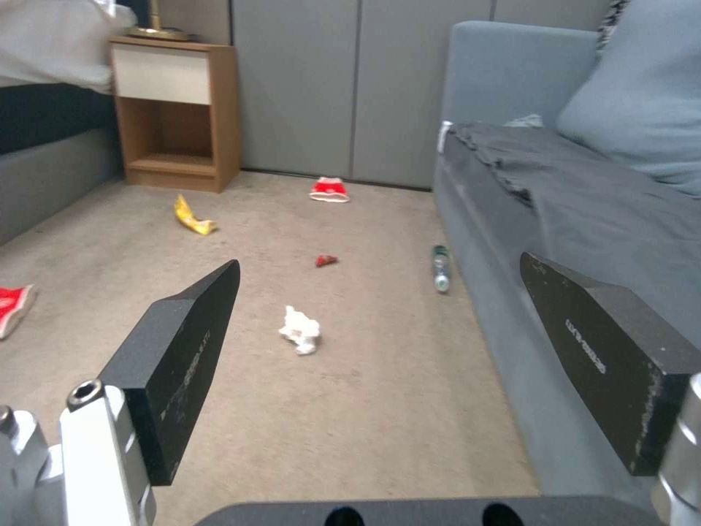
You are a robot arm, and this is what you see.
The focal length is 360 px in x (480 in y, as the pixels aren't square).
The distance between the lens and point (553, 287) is 117 millimetres.
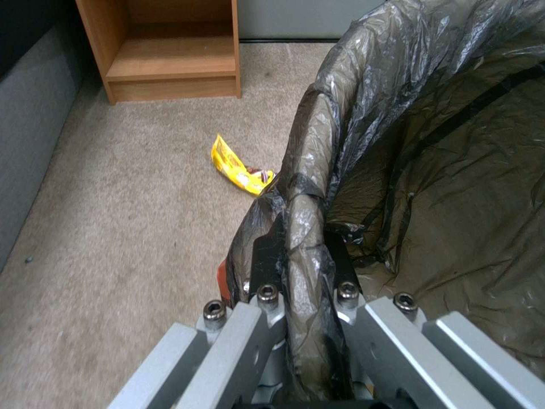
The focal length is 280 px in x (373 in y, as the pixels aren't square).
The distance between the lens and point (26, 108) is 559 millimetres.
